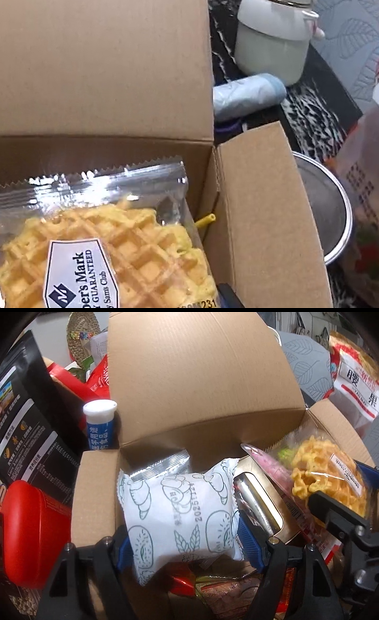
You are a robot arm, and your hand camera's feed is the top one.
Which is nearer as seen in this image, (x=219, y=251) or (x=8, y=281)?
(x=8, y=281)

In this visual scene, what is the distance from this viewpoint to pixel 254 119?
0.36 m

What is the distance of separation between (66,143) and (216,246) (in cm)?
10.0

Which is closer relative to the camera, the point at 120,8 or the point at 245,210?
the point at 245,210

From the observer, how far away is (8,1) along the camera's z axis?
174 millimetres

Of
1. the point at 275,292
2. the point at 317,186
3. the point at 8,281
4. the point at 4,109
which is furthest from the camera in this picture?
the point at 317,186

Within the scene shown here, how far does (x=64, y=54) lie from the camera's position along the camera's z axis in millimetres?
175

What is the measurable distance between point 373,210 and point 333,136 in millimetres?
195

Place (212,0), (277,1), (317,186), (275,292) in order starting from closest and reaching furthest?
(275,292)
(317,186)
(277,1)
(212,0)

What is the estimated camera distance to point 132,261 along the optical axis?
9.9 cm

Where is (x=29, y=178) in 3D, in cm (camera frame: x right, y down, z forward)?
(-10.3, 1.4, 18.9)

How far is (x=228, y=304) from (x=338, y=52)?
0.58 meters

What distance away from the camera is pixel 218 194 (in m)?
0.16

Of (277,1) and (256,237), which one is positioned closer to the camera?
(256,237)

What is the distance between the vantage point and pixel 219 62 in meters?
0.45

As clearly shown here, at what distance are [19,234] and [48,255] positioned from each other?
2.1 cm

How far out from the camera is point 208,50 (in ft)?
0.61

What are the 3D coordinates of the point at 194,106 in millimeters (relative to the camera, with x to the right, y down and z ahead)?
(4, -27, 180)

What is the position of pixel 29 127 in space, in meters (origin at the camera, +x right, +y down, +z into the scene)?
(-0.091, -0.017, 0.169)

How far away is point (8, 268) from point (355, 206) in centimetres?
20.3

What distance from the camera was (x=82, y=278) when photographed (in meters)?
0.09

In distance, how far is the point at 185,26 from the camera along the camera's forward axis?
18.4 cm

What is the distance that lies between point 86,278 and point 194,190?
0.12m
